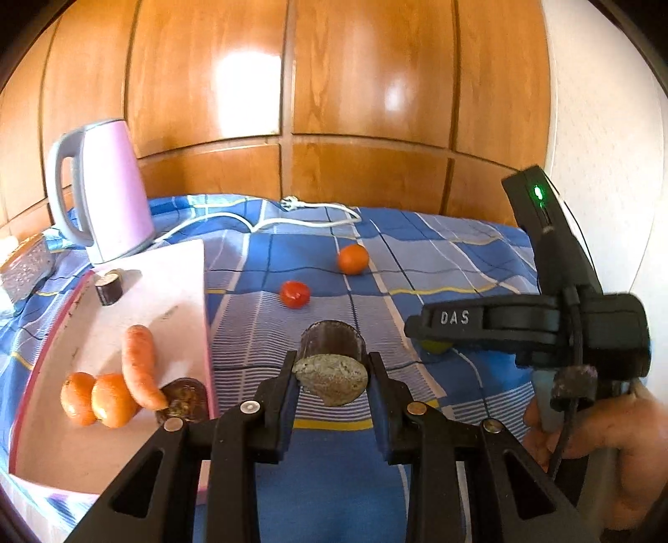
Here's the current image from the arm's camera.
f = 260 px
1. Is this statement false or true: the red tomato located at <295, 295> is not to the right of the carrot located at <137, 353>?
1: false
2: true
1
2. Starting at the red tomato located at <295, 295> and applying the offset to the carrot located at <137, 353> twice, on which side of the carrot located at <137, 353> do you land, left or right?
1: left
2: right
1
